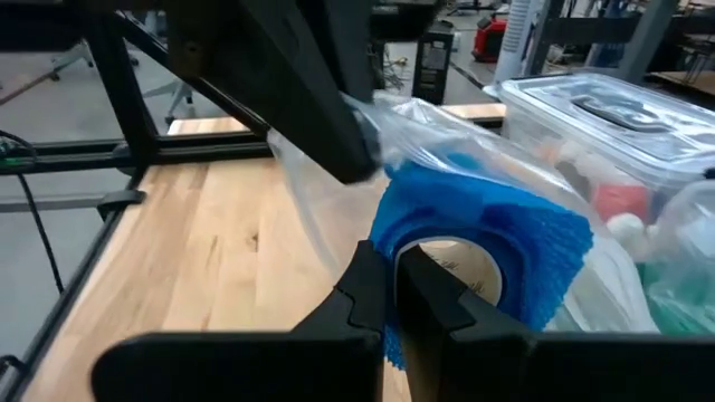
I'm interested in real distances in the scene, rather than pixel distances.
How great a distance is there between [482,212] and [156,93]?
2963 millimetres

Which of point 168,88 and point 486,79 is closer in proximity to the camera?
point 168,88

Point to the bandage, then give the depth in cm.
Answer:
(482, 230), 9.9 cm

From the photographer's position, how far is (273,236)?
479 mm

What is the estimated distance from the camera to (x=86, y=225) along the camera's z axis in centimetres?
158.7

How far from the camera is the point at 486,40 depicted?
3.55 meters

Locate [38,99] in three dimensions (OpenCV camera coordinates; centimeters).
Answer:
(-230.2, -72.0, 260.7)

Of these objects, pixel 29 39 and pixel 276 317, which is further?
pixel 276 317

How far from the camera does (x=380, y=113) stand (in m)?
0.11

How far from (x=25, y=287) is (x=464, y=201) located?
174.8 cm

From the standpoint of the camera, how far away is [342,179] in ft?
0.36

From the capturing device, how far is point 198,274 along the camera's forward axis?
1.382 feet

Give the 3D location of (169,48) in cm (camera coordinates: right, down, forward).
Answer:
(-6.4, -5.1, 12.3)

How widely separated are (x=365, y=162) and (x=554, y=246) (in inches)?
2.24

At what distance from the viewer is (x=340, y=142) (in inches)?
4.12

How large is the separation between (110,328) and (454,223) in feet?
1.30

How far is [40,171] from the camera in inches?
23.23

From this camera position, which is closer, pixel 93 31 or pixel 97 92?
pixel 93 31
